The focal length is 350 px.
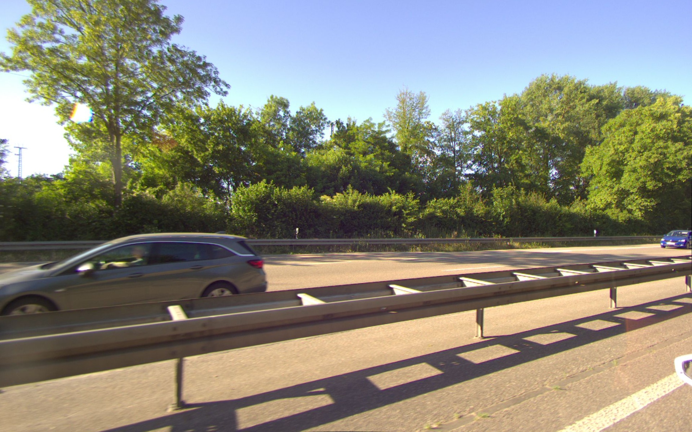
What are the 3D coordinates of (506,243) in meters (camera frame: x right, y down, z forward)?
(11.31, 1.75, 25.45)

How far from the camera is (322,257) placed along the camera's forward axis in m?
7.91

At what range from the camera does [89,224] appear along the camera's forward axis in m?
16.3

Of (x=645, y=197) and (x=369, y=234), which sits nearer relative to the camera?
(x=369, y=234)

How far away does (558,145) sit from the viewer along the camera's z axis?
203 ft

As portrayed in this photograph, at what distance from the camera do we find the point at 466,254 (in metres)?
18.7

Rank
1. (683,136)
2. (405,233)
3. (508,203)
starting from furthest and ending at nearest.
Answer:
(683,136) > (508,203) > (405,233)

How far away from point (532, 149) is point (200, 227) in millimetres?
59093

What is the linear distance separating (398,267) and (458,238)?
455 inches

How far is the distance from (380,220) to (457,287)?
1788 centimetres

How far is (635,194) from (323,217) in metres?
40.8

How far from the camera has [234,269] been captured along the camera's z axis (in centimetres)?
671

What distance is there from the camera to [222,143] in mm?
28907

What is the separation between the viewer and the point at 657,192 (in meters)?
42.1

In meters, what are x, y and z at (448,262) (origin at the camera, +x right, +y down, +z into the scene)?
(4.22, 1.79, 15.08)

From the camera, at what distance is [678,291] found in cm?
854

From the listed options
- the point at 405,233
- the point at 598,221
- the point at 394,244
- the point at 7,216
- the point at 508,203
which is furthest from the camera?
the point at 598,221

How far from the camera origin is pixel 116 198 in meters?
17.0

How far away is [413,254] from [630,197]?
39.3m

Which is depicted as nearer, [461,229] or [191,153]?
[461,229]

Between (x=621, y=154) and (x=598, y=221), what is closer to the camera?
(x=598, y=221)

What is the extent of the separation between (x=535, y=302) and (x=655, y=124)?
4537 centimetres

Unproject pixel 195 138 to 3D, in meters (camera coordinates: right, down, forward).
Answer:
(-12.66, -6.39, 29.36)
